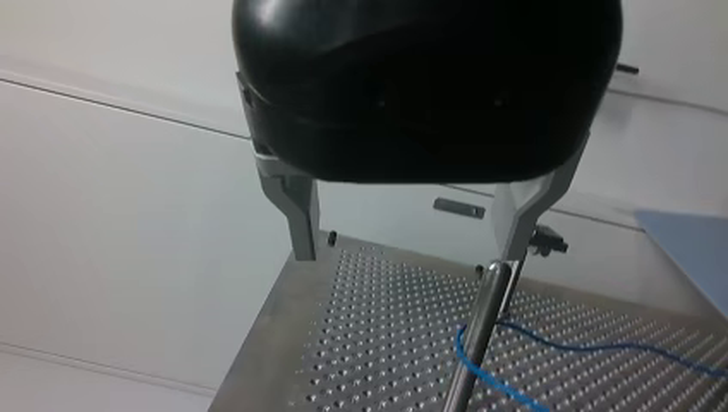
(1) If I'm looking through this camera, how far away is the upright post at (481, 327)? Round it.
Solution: 24 centimetres.
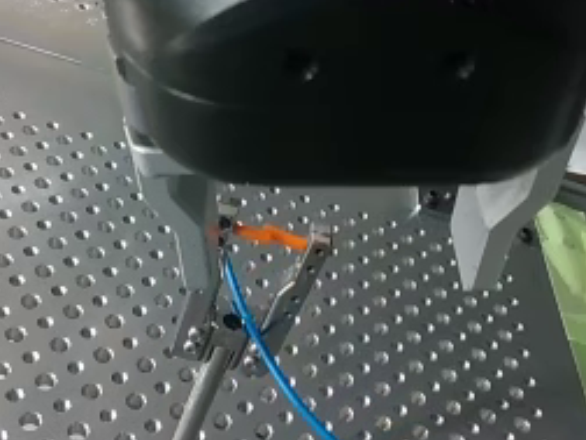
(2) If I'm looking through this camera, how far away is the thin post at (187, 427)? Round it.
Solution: 25 centimetres.
